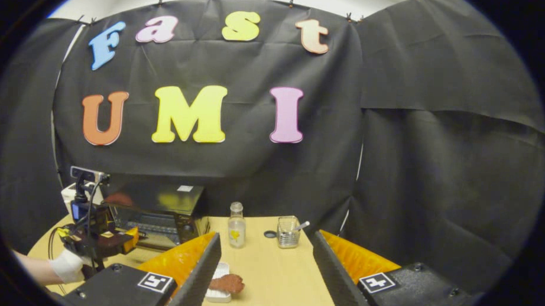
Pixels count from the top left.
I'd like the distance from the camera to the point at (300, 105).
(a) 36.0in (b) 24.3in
a
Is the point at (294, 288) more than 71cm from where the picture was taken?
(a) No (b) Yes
a
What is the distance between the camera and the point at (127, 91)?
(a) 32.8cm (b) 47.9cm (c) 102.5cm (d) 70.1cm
d
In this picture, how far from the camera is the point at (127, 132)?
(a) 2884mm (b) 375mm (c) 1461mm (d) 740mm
d
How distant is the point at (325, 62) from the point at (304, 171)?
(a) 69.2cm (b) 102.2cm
a
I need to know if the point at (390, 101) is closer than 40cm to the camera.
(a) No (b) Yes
a
